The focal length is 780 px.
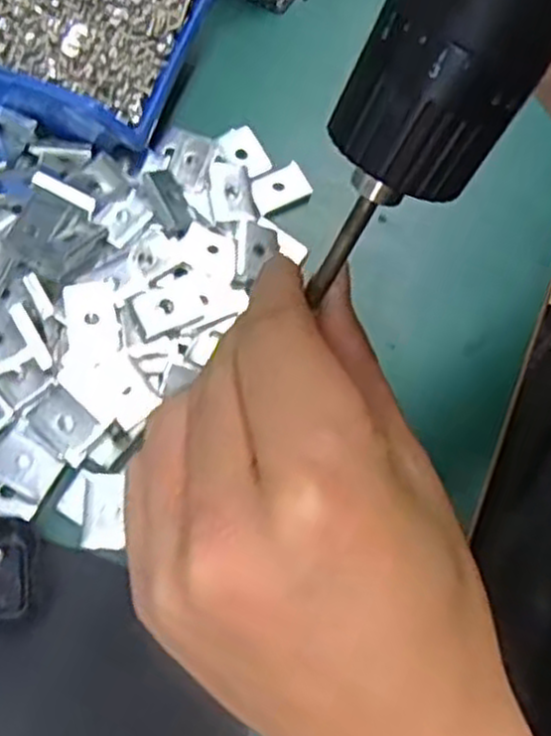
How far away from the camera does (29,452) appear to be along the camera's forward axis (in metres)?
0.310

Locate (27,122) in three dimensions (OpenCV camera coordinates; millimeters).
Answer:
(-110, -109, 339)

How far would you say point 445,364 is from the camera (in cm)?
36.4

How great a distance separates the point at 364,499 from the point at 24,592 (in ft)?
0.613

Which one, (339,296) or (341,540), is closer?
(341,540)

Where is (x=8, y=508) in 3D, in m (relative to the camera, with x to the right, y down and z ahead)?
(-0.105, 0.055, 0.304)

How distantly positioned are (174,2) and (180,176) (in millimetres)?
78

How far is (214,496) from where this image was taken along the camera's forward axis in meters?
0.162

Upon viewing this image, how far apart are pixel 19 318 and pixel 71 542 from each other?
9.2 cm

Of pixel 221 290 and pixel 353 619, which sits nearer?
pixel 353 619

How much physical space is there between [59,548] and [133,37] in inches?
8.93

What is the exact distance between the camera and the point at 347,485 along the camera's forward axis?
0.151 meters

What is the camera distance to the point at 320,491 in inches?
5.83

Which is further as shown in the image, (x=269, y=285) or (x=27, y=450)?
(x=27, y=450)

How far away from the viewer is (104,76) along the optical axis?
0.339 metres

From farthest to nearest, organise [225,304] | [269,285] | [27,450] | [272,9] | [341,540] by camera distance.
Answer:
[272,9], [225,304], [27,450], [269,285], [341,540]

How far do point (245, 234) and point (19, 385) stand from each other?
0.389ft

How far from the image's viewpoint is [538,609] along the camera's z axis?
13.20 inches

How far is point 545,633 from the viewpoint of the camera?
1.080 feet

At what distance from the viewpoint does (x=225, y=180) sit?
35.8cm

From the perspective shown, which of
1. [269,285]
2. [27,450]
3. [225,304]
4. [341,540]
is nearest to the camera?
[341,540]

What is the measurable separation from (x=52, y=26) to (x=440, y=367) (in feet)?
0.780

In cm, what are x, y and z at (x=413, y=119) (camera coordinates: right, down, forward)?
(2.7, -4.8, 15.4)
